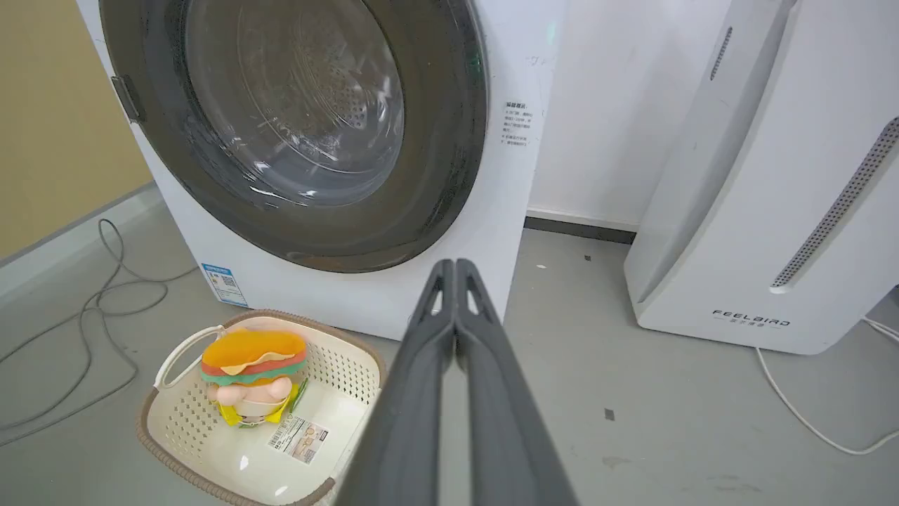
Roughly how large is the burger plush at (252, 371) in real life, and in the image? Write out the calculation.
Physical size ~ 15.2 cm
Edges: (250, 424), (254, 330)
Size in pixels = sqrt((254 - 250)**2 + (424 - 330)**2) = 94 px
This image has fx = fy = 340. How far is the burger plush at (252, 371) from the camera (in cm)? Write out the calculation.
Depth = focal length * physical size / size in pixels = 340 * 15.2 / 94 = 55.0 cm
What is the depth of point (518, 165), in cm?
40.9
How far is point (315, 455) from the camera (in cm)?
53.7
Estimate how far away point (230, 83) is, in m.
0.467
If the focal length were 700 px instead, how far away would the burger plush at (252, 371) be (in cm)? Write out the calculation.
Depth = focal length * physical size / size in pixels = 700 * 15.2 / 94 = 113.2 cm
